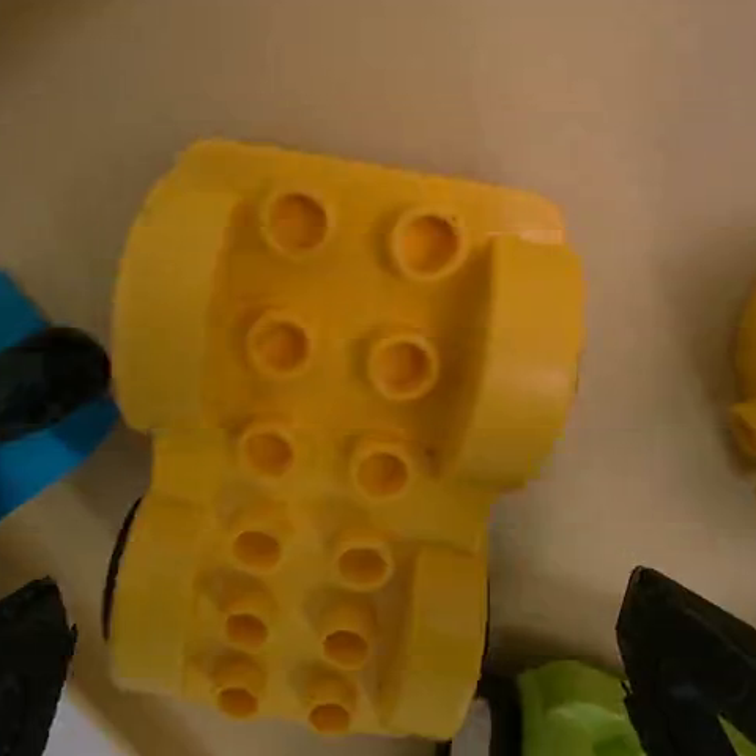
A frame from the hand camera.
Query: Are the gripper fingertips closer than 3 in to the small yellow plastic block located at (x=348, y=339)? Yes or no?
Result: Yes
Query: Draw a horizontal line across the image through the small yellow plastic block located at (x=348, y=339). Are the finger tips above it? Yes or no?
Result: No
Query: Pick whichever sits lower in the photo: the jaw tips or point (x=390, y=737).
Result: Point (x=390, y=737)
